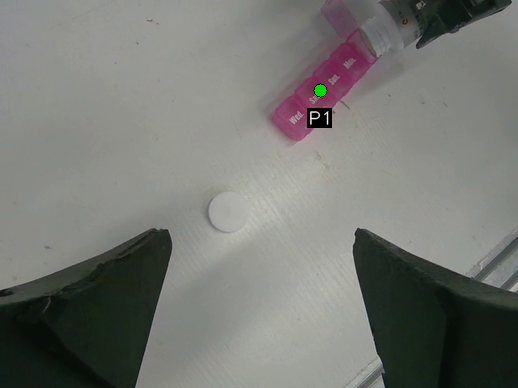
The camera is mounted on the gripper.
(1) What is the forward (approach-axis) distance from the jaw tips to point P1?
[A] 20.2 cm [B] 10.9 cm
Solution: [A] 20.2 cm
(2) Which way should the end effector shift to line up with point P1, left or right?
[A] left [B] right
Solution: [B] right
